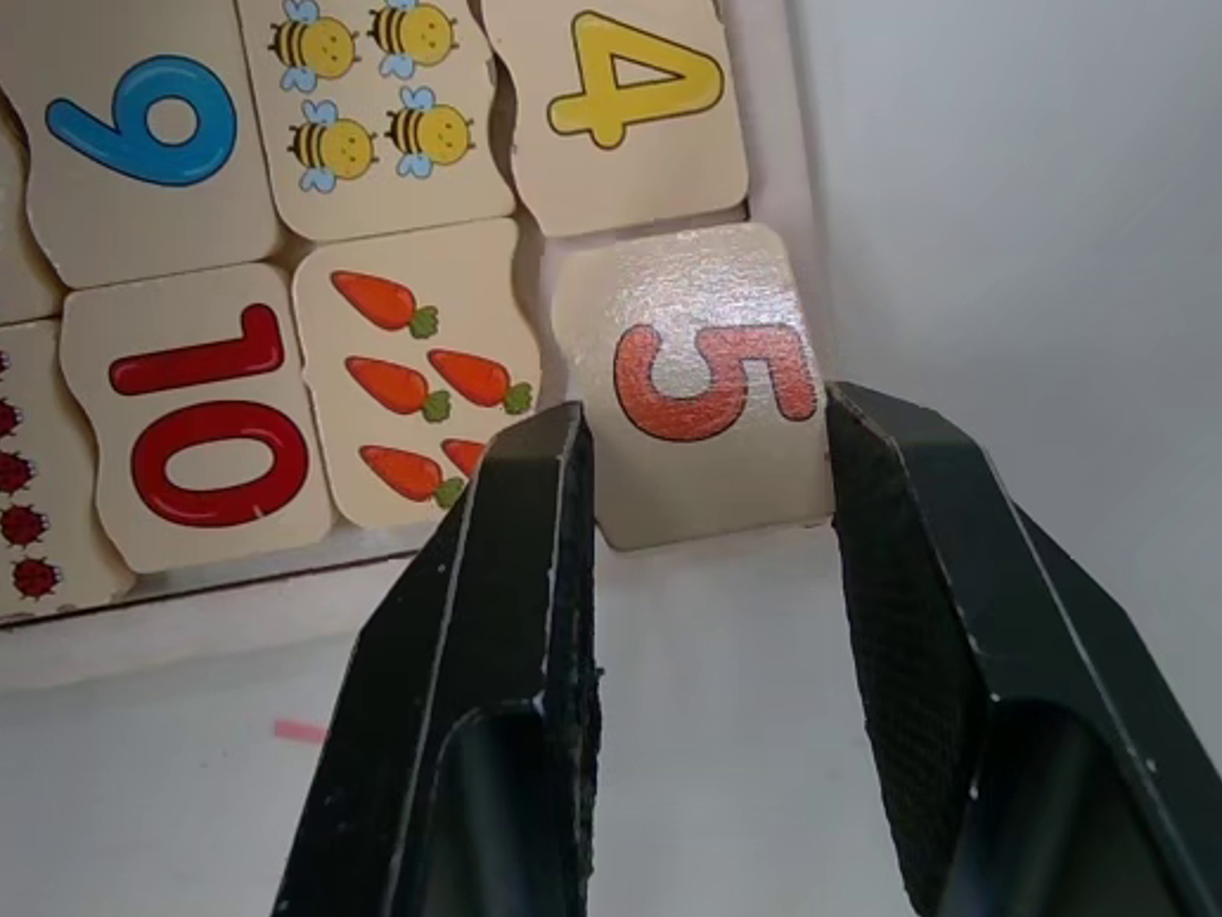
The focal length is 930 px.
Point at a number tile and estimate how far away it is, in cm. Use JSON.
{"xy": [602, 13], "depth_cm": 10.8}
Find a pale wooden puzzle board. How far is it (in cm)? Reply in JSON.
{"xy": [292, 607], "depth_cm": 12.1}
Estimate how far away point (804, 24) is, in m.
0.112
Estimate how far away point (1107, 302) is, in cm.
12.0
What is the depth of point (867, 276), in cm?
11.8
